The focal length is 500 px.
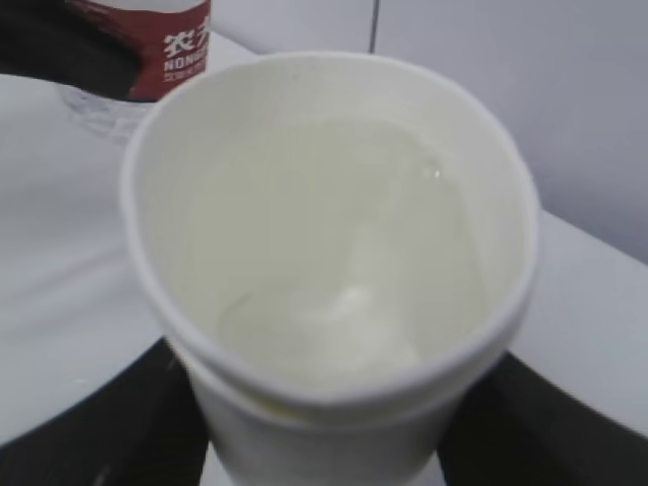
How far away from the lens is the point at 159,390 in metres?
0.079

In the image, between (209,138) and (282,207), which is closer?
(209,138)

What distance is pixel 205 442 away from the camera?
0.102 meters

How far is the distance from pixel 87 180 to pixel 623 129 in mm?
384

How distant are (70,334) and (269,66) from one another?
0.233 metres

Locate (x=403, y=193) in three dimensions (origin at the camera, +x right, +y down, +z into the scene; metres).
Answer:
(0.019, -0.007, 0.121)

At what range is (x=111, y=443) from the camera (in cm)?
6.5

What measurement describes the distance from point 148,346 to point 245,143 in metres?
0.195

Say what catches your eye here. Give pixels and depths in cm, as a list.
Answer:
- cup [334, 254]: 13.8 cm

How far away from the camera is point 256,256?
5.15 inches

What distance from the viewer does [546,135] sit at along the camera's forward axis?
37.1 centimetres

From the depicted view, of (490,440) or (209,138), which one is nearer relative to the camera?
(490,440)

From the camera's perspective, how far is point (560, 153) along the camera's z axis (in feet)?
1.210

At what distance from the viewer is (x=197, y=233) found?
10.9 centimetres

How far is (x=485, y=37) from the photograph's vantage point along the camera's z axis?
1.232ft

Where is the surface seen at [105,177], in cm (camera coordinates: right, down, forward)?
(-17.1, -3.6, 38.8)

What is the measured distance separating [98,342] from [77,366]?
16 mm

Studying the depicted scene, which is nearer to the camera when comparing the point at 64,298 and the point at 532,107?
the point at 64,298
